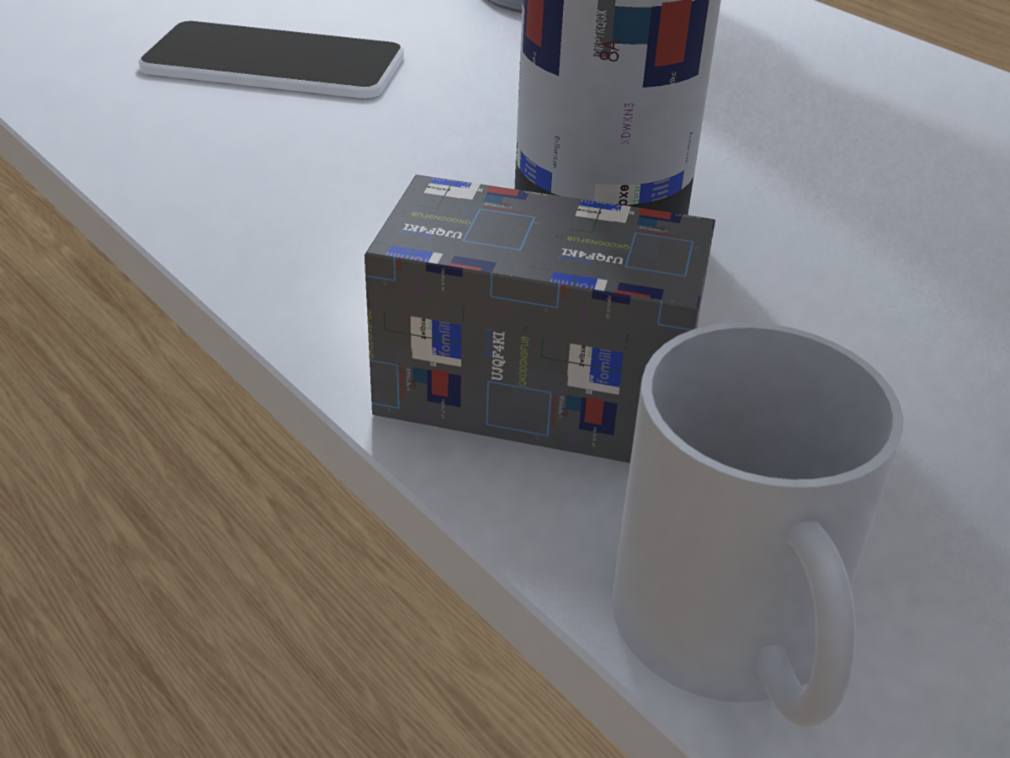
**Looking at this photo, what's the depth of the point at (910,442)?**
46.7 cm

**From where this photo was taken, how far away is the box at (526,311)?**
41.8 cm

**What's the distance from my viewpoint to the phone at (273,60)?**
72.1 cm

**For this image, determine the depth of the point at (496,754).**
113.9 cm

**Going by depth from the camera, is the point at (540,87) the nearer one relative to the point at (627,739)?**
Nope

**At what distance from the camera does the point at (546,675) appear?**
40.2 cm

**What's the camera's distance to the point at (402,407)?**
46.1 cm

